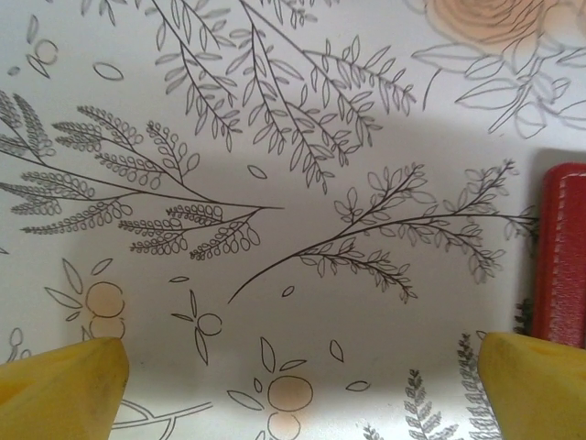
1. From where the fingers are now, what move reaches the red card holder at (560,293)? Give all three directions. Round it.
It's 7cm right, 1cm up and 1cm forward.
